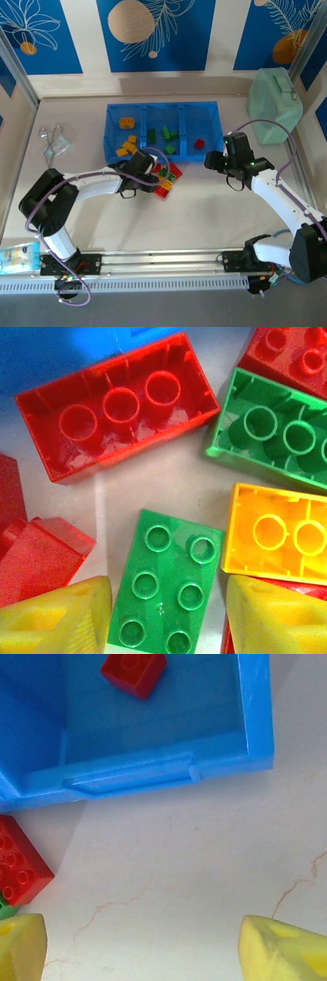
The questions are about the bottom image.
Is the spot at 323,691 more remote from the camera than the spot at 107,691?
no

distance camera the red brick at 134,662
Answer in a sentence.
The red brick at 134,662 sits 223mm from the camera.

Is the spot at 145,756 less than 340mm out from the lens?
yes

